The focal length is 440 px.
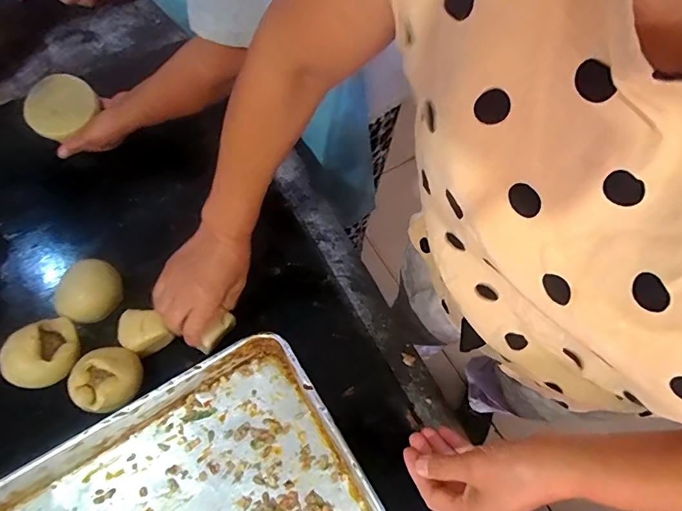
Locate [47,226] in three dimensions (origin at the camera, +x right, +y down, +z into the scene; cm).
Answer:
(-42.8, -4.3, 67.0)

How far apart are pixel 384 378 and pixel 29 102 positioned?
0.646m

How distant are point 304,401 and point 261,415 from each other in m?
0.053

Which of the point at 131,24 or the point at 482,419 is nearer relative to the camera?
the point at 131,24

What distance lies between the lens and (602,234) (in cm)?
22.4

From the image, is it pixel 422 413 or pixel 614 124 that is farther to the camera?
pixel 422 413

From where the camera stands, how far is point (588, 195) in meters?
0.220

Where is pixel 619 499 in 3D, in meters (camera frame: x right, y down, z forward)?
(0.185, 0.162, 0.285)

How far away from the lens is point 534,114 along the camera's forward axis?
21.3 centimetres

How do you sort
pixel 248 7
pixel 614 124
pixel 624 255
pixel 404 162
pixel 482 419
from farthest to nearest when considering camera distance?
1. pixel 404 162
2. pixel 482 419
3. pixel 248 7
4. pixel 624 255
5. pixel 614 124

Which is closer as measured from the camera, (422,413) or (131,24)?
(422,413)

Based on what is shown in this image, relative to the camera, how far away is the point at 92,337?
0.610 m

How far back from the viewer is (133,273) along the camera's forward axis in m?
0.636

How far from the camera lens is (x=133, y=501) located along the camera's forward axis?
0.499 metres

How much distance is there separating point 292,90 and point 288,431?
37.1cm

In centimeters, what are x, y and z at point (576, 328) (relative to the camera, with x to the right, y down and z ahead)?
(13.8, 4.3, 25.2)

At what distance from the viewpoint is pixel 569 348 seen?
1.027ft

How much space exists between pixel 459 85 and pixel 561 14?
51 millimetres

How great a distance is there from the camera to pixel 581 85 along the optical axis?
198 mm

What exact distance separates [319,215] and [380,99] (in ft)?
0.705

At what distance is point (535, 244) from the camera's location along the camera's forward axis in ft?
0.807

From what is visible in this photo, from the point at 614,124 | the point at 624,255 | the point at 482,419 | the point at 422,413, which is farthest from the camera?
the point at 482,419

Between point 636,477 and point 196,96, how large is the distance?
598mm
